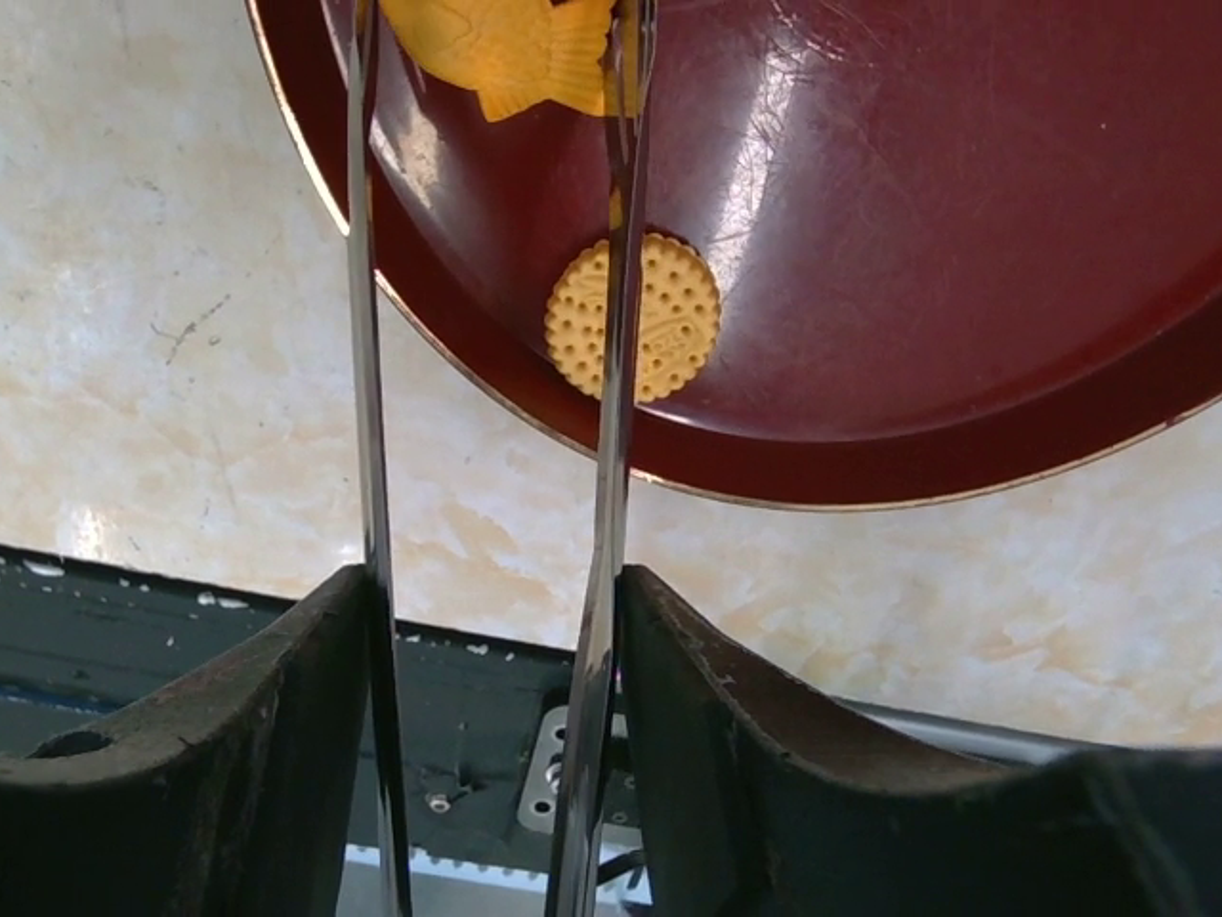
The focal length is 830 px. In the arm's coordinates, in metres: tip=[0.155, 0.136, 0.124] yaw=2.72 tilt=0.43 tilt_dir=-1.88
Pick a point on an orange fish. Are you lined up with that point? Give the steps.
Orange fish: pixel (501, 46)
Where the gripper would land: (517, 405)
Gap right in the picture ≈ -0.005 m
Gap up in the picture ≈ 0.089 m
Picture right, in the arm's axes = (cos(yaw), sin(yaw)) = (cos(2.72), sin(2.72)) = (-0.912, 0.409)
Picture up, in the arm's axes = (-sin(yaw), cos(yaw)) = (-0.409, -0.912)
Move = gap right · picture right + gap up · picture up = -0.005 · (-0.912, 0.409) + 0.089 · (-0.409, -0.912) = (-0.032, -0.083) m
Goal = tip + move = (0.155, 0.136) + (-0.032, -0.083) = (0.123, 0.053) m
Distance to move = √((-0.032)² + (-0.083)²) = 0.089 m
Lined up (within 0.02 m)? 0.089 ≥ 0.02, so no
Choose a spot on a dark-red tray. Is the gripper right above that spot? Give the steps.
Dark-red tray: pixel (1007, 230)
Where the gripper would land: (517, 405)
Gap right in the picture ≈ 0.132 m
Gap up in the picture ≈ 0.047 m
Picture right, in the arm's axes = (cos(yaw), sin(yaw)) = (cos(2.72), sin(2.72)) = (-0.912, 0.409)
Picture up, in the arm's axes = (-sin(yaw), cos(yaw)) = (-0.409, -0.912)
Move = gap right · picture right + gap up · picture up = 0.132 · (-0.912, 0.409) + 0.047 · (-0.409, -0.912) = (-0.140, 0.011) m
Goal = tip + move = (0.155, 0.136) + (-0.140, 0.011) = (0.015, 0.147) m
Distance to move = √((-0.140)² + 0.011²) = 0.140 m
Lined up (within 0.02 m)? 0.140 ≥ 0.02, so no
